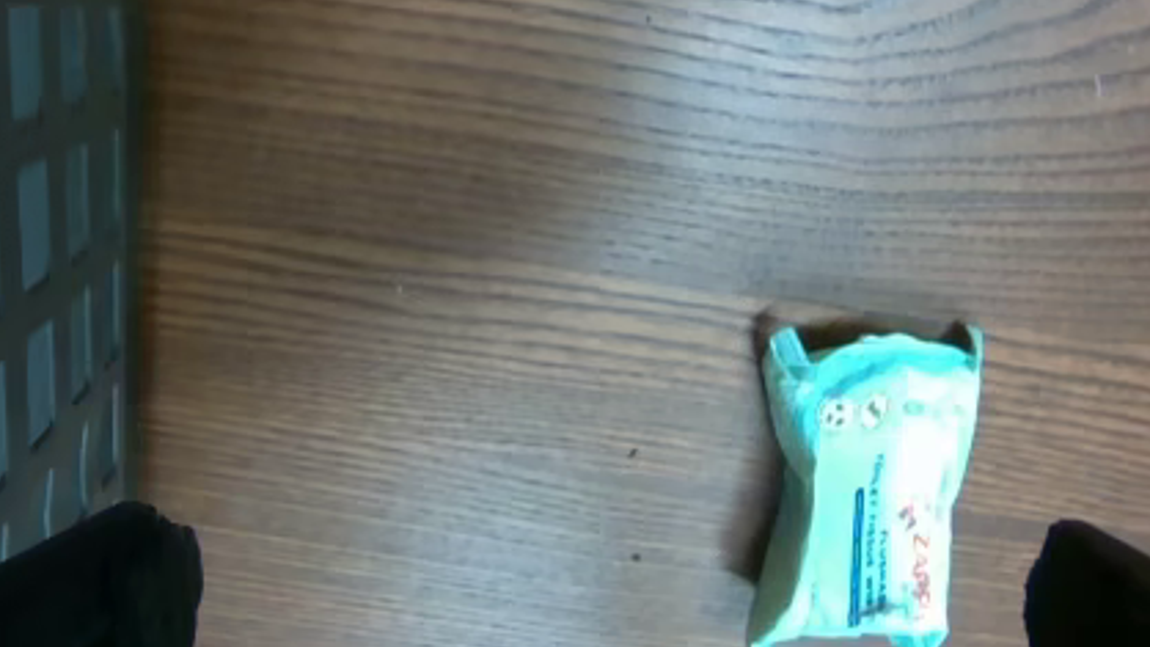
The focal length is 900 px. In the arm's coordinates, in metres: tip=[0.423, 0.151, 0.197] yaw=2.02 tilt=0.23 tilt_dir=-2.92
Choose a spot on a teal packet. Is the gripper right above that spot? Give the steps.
Teal packet: at (870, 400)
Going straight down, the gripper lands at: (567, 203)
Offset right in the picture ≈ 0.097 m
Offset up in the picture ≈ -0.059 m
Picture right, in the arm's axes = (cos(yaw), sin(yaw)) = (cos(2.02), sin(2.02)) = (-0.434, 0.901)
Picture up, in the arm's axes = (-sin(yaw), cos(yaw)) = (-0.901, -0.434)
Move = offset right × picture right + offset up × picture up = 0.097 × (-0.434, 0.901) + (-0.059) × (-0.901, -0.434) = (0.011, 0.113) m
Goal = tip + move = (0.423, 0.151) + (0.011, 0.113) = (0.434, 0.264) m
Length of the move = √(0.011² + 0.113²) = 0.114 m
Lined up (within 0.02 m)? 0.114 ≥ 0.02, so no
